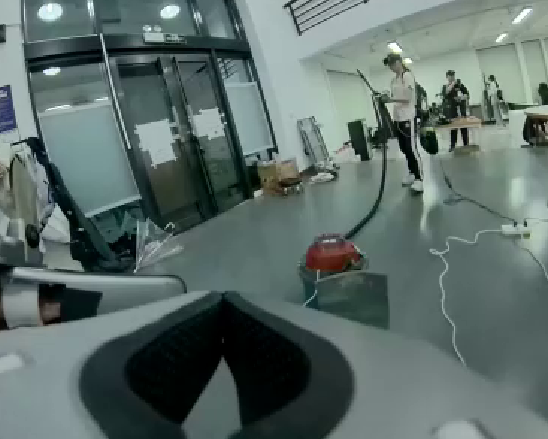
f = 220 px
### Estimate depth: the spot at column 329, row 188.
333 centimetres

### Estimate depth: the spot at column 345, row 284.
88 centimetres

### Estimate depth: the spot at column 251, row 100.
355 centimetres

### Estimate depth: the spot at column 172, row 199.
268 centimetres

